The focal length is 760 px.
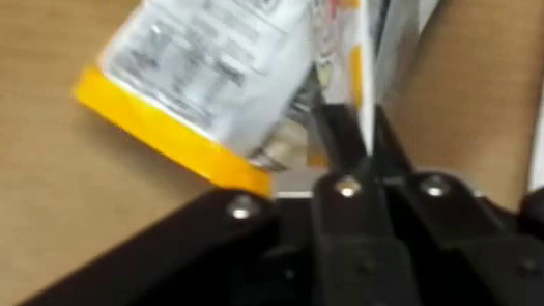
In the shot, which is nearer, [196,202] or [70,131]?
[196,202]

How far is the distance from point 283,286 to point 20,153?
0.122 metres

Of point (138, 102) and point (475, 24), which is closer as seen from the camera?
point (138, 102)

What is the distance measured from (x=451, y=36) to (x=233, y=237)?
179mm

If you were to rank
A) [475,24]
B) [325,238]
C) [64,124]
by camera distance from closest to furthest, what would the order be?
1. [325,238]
2. [64,124]
3. [475,24]

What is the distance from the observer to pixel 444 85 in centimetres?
27.3

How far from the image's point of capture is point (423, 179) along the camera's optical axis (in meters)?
0.133

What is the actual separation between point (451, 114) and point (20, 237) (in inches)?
6.01

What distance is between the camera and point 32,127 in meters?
0.220

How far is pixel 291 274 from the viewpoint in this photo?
0.414 ft

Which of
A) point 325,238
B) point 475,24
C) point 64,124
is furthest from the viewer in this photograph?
point 475,24

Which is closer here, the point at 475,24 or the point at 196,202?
the point at 196,202

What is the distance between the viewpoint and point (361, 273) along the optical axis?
0.100 m

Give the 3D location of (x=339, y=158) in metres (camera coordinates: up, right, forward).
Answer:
(-0.001, 0.012, 0.145)

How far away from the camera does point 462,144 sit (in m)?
0.280

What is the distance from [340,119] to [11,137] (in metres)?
0.107

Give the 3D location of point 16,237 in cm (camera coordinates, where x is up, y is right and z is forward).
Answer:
(-2.5, -7.6, 22.3)

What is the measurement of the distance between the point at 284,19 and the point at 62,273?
10.2 cm

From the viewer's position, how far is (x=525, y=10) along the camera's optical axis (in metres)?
0.282

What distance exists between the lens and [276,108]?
0.762 ft

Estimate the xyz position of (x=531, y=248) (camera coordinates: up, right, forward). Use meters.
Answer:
(-0.013, 0.035, 0.107)

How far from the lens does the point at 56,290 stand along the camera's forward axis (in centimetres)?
10.1
